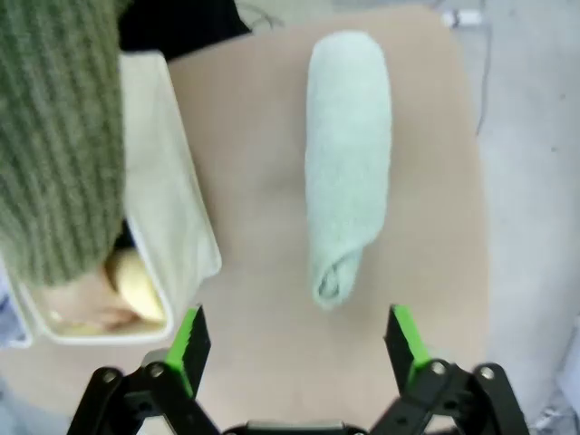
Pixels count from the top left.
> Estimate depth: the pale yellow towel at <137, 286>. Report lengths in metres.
0.296 m
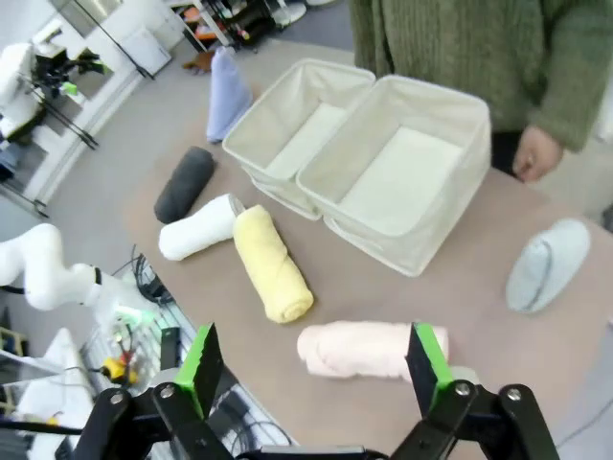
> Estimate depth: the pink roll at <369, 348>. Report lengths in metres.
0.458 m
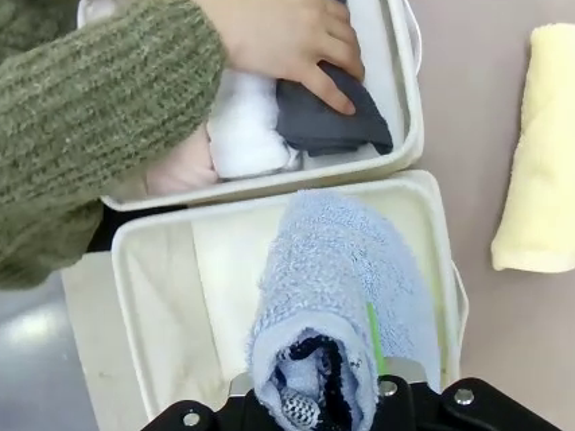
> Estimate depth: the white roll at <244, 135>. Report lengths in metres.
0.426 m
